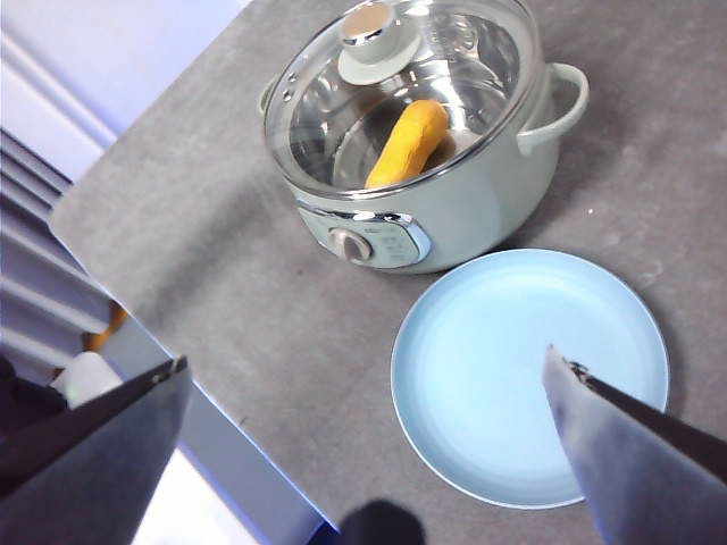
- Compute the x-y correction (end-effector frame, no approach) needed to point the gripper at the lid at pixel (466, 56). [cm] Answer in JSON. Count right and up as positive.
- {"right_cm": 8.8, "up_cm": 8.6}
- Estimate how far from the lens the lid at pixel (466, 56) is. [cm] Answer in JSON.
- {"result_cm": 47.9}
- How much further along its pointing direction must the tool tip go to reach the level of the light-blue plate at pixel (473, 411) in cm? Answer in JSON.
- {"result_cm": 21.8}
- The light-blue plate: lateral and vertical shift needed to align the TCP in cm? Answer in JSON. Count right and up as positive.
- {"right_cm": 7.9, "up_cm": -17.5}
